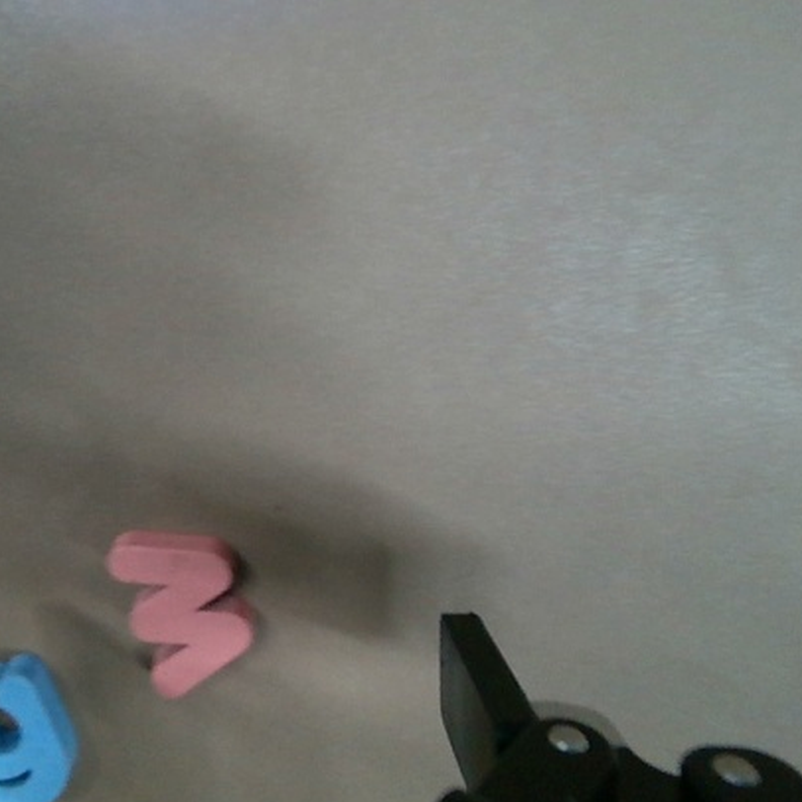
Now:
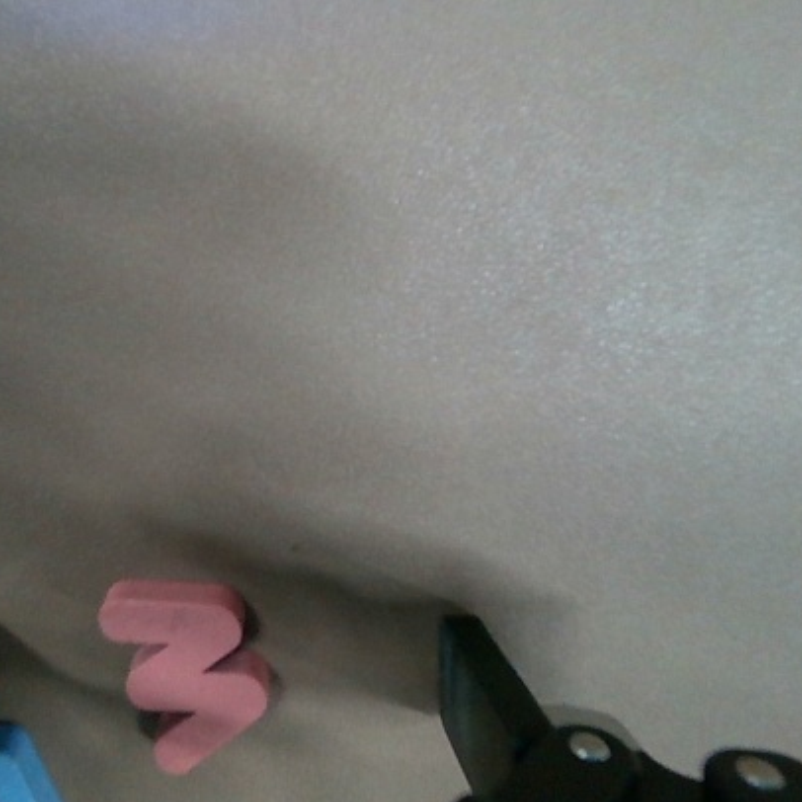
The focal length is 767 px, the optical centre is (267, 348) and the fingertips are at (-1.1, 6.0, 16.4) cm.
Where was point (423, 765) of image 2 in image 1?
[386, 700]
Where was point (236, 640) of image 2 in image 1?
[226, 585]
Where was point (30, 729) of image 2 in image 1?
[45, 656]
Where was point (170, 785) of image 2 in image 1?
[166, 706]
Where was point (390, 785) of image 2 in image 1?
[356, 712]
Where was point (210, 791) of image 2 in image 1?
[201, 712]
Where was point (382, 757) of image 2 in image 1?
[350, 689]
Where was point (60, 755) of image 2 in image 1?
[71, 676]
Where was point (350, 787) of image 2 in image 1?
[321, 712]
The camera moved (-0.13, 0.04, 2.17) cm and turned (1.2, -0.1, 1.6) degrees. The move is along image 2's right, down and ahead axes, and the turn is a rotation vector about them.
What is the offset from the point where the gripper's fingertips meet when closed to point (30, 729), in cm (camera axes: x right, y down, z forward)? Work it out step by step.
Same point in image 1: (45, 656)
Lens distortion: small
Without the rotation = (45, 656) rotated by (-1.2, 0.1, -1.6) degrees = (53, 681)
Parallax in y = 681 - 729 = -48 px
Pixels from centre = 681 - 348 = 333 px
Depth = (focal length · move down - pixels from centre · move ahead) / parallax = (767 · 0.04 - 333 · 2.17) / (-48) = (30.68 - 722.61) / (-48) = -691.93 / (-48) = 14.4 cm
Right of the camera = (x - centre x) · depth / focal length = (30 - 267) · 14.4 / 767 = -4.4 cm
Down from the camera = (y - centre y) · depth / focal length = (729 - 348) · 14.4 / 767 = 7.2 cm
From the fingertips = (right, down, depth) - fingertips = (-4.4, 7.2, 14.4) - (-1.1, 6.0, 16.4) = (-3.3, 1.2, -2.0) cm
Between the fingers? maybe
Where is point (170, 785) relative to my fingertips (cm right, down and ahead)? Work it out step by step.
Same point in image 1: (166, 706)
Lens distortion: small
Without the rotation = (166, 706) rotated by (-1.2, 0.1, -1.6) degrees = (177, 728)
Parallax in y = 728 - 785 = -57 px
Pixels from centre = 728 - 348 = 380 px
Depth = (focal length · move down - pixels from centre · move ahead) / parallax = (767 · 0.04 - 380 · 2.17) / (-57) = (30.68 - 824.6) / (-57) = -793.92 / (-57) = 13.9 cm
Right of the camera = (x - centre x) · depth / focal length = (170 - 267) · 13.9 / 767 = -1.8 cm
Down from the camera = (y - centre y) · depth / focal length = (785 - 348) · 13.9 / 767 = 7.9 cm
From the fingertips = (right, down, depth) - fingertips = (-1.8, 7.9, 13.9) - (-1.1, 6.0, 16.4) = (-0.7, 1.9, -2.5) cm
Between the fingers? maybe
